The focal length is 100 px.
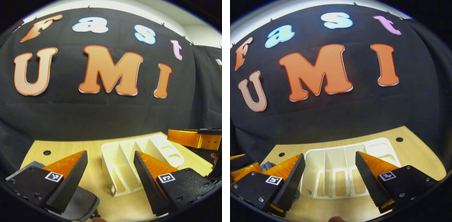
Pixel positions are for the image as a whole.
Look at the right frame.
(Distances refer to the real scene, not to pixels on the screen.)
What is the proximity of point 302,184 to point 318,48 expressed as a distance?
68.4 cm

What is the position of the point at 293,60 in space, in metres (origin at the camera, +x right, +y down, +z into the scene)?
(-0.241, -0.308, 0.411)

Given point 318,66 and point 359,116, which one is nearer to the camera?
point 318,66

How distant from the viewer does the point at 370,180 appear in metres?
0.078

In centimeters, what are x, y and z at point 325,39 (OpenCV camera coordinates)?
(-5.9, -43.0, 38.3)

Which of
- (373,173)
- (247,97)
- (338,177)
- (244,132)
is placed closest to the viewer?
(373,173)

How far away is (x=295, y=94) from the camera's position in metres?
0.497

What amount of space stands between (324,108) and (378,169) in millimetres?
494

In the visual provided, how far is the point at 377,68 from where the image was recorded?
0.469m

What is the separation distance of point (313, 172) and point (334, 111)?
0.397 meters

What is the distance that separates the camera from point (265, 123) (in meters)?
0.570

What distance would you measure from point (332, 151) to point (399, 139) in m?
0.476

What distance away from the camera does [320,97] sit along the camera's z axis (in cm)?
52.0

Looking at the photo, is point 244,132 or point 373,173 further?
point 244,132

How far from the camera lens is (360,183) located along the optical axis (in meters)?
0.318

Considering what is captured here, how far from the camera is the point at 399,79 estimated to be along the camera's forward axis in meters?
0.504

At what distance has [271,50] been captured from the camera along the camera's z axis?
1.196 ft

